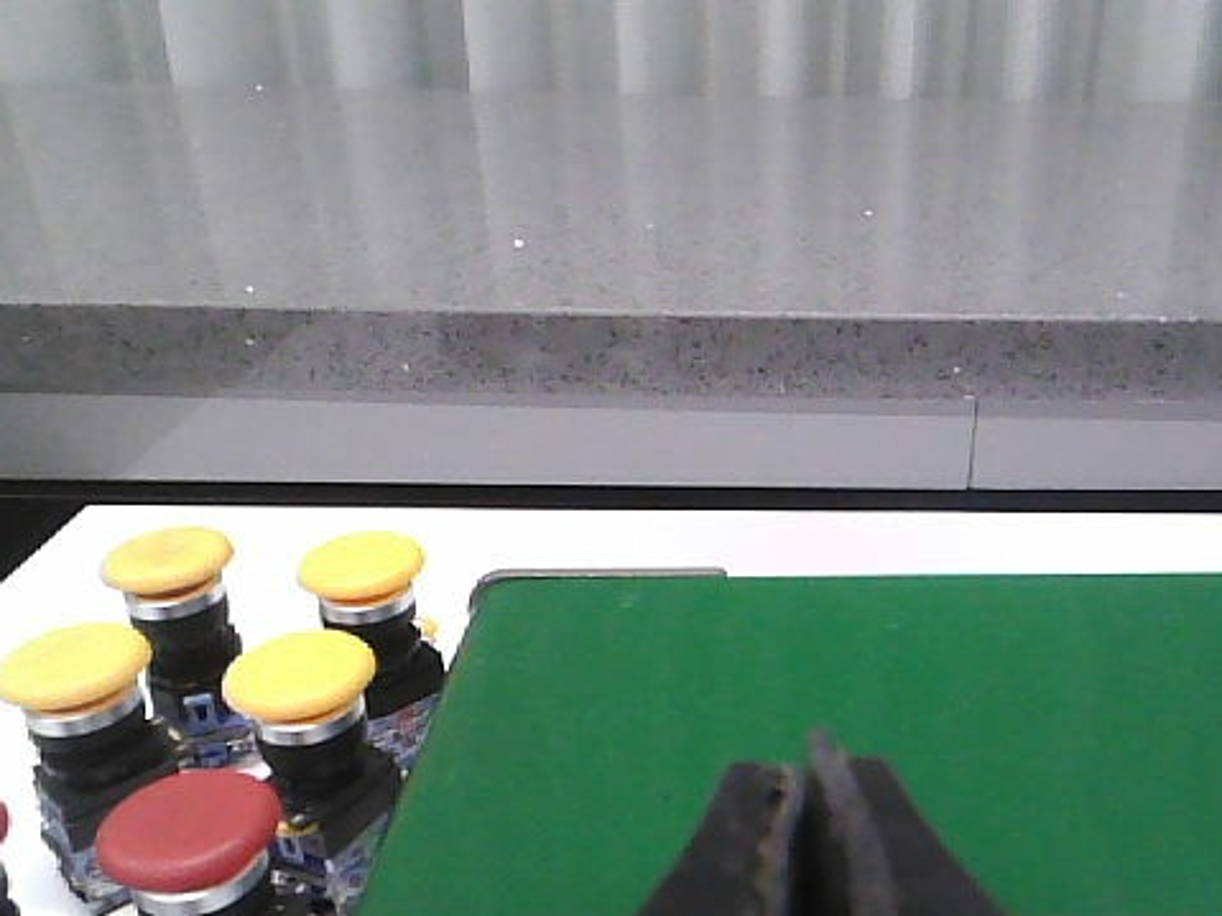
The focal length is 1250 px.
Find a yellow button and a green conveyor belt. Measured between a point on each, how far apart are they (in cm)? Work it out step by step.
Yellow button: pixel (299, 677), depth: about 33.8 cm
Green conveyor belt: pixel (1195, 746), depth: about 32.3 cm
Difference in the image plane: about 23.7 cm
Depth difference = 33.8 - 32.3 = 1.5 cm
Total distance = sqrt(difference in the image plane^2 + depth difference^2) = sqrt(23.7^2 + 1.5^2) = 23.7 cm
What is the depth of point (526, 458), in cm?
59.5
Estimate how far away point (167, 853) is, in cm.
27.6
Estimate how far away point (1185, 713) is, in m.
0.335
